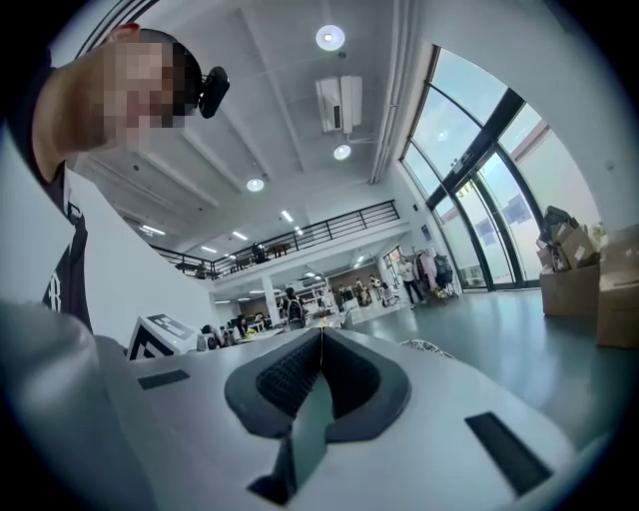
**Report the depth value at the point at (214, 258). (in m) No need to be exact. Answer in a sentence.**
It's about 8.6 metres away.

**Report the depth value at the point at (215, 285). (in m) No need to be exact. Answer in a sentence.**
It's about 5.3 metres away.

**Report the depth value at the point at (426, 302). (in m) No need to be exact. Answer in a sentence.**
It's about 3.9 metres away.

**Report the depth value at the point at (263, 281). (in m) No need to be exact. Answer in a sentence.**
It's about 5.1 metres away.

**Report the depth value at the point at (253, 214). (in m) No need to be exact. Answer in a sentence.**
It's about 5.8 metres away.

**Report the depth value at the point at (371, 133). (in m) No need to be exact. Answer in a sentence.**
It's about 4.0 metres away.

